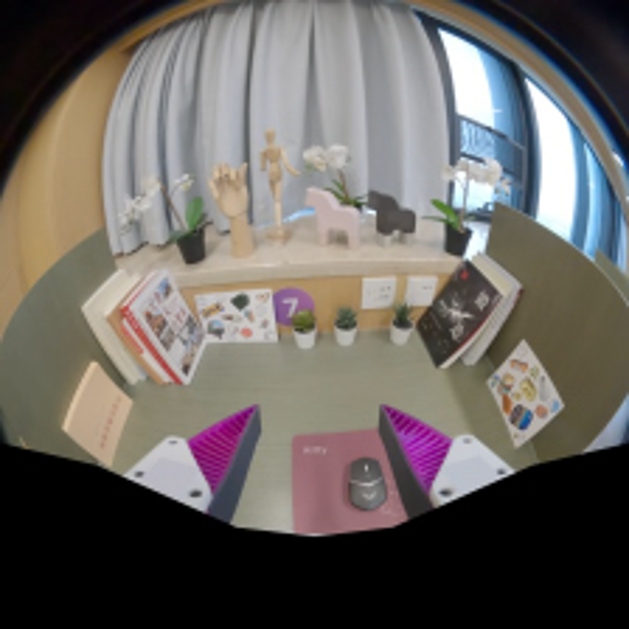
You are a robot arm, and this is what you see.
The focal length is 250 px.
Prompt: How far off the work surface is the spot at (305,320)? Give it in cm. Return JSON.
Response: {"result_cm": 7.8}

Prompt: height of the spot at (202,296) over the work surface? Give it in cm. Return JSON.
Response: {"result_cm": 14.5}

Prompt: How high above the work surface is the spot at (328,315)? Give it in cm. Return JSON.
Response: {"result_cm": 6.0}

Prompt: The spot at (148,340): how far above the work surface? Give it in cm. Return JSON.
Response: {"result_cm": 15.4}

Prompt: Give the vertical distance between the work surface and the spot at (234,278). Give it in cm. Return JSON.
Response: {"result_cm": 18.4}

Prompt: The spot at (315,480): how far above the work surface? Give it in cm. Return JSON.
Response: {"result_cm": 0.0}

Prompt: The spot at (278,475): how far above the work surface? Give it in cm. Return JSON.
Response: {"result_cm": 0.0}

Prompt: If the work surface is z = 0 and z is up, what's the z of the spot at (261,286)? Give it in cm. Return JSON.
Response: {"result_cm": 15.7}

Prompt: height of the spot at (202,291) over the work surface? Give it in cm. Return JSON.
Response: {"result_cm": 15.8}

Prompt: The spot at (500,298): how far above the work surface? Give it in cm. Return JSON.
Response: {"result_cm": 21.3}

